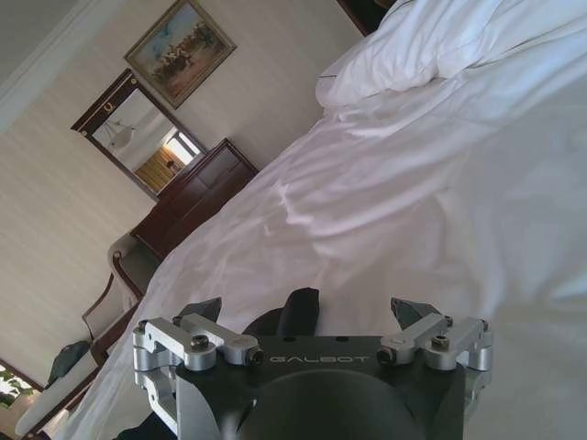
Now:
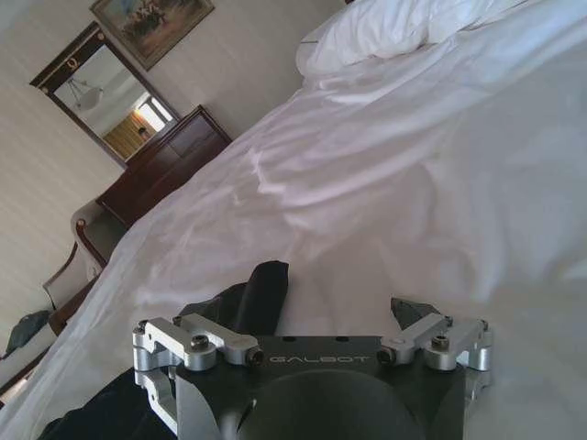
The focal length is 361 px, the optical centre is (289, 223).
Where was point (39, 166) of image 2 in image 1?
[79, 203]
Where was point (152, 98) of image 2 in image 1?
[180, 133]
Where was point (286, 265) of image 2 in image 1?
[317, 291]
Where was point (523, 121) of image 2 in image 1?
[518, 159]
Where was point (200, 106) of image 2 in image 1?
[226, 139]
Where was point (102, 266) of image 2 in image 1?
[138, 296]
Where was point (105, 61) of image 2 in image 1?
[137, 103]
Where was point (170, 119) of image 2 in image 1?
[197, 153]
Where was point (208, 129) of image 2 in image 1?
[234, 161]
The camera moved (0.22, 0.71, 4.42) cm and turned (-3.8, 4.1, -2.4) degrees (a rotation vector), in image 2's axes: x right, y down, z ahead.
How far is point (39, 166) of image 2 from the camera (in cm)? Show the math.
In image 1: (79, 203)
Lens distortion: small
With the camera's turn undone = (79, 203) rotated by (3.8, -4.1, 2.4) degrees = (43, 168)
Shift in x = 43 - 39 = 4 px, too small to triangulate
Depth ≈ 316.5 cm
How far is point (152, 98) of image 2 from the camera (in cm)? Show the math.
In image 1: (180, 133)
Lens distortion: small
With the camera's turn undone = (180, 133) rotated by (3.8, -4.1, 2.4) degrees = (153, 99)
Shift in x = 153 - 152 = 1 px, too small to triangulate
Depth ≈ 311.9 cm
